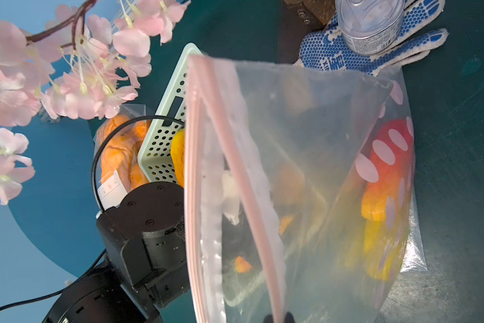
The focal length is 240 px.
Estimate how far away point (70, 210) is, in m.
0.704
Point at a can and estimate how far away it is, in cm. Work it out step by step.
Location: (370, 10)
Edges: (338, 22), (401, 22)
Size in the image = 401 − 338 = 63 px
Real size ≈ 6.9 cm
Depth = focal length × real size ÷ size in the image = 240 × 6.9 ÷ 63 = 26.3 cm
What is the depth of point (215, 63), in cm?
7.1
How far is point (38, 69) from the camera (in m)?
0.186
